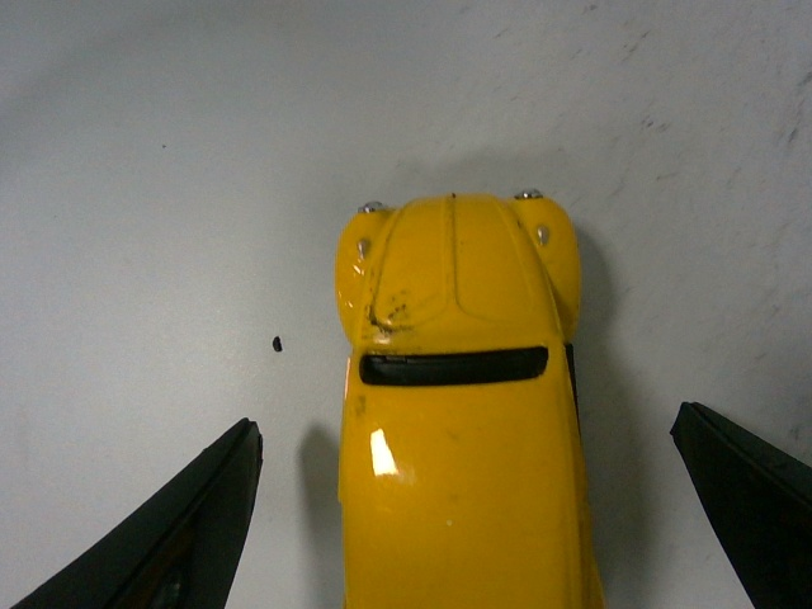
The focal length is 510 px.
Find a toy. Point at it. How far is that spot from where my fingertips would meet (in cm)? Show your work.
Where the fingertips would meet: at (446, 424), depth ≈ 10.0 cm
Toy: at (457, 406), depth ≈ 8.0 cm
Forward = object depth - fingertip depth = 8.0 - 10.0 = -2.0 cm
Right of the fingertips ≈ 0.0 cm
Down from the fingertips ≈ -0.7 cm
Total distance = √(forward² + right² + down²) = √((-2.0)² + 0.0² + (-0.7)²) = 2.1 cm
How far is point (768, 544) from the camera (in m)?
0.077
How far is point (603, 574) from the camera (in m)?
0.102
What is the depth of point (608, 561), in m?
0.103
